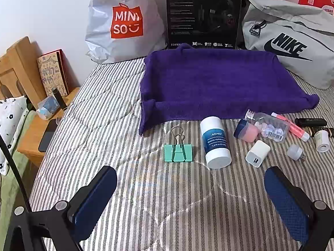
please estimate depth for the binder clip at pixel column 178, row 147
Measure in cm. 26 centimetres
Tell me: the purple towel tray at pixel column 217, row 81 or the bed at pixel column 165, row 218, which is nearer the camera? the bed
i wonder if the white tube at pixel column 215, row 143 is wider than 7.1 centimetres no
